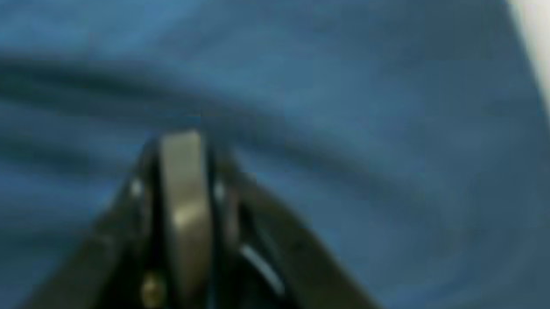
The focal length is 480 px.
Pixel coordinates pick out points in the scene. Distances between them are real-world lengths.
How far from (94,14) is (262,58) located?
3.03 inches

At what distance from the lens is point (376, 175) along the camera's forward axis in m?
0.201

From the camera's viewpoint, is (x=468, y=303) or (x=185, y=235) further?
(x=468, y=303)

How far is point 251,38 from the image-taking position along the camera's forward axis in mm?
218

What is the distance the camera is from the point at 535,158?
212 millimetres

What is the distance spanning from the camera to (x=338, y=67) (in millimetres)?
217

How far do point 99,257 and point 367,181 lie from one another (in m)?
0.142

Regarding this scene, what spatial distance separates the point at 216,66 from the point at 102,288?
0.155 meters

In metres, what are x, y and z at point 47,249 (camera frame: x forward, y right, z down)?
(0.177, -0.090, 0.037)

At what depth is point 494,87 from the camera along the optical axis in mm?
220

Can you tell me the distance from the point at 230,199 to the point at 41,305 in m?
0.040

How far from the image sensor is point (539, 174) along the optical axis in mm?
210

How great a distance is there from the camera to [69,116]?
0.646 feet

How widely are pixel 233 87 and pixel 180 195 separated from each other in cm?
12.2

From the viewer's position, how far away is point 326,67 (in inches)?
8.54

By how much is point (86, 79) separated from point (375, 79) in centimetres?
12.3

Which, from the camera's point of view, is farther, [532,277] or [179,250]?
[532,277]

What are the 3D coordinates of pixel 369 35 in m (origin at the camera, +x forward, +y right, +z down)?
(0.224, 0.039, -0.051)

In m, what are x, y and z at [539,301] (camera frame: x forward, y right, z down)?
(0.194, 0.099, 0.057)

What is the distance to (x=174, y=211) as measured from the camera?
0.089 meters
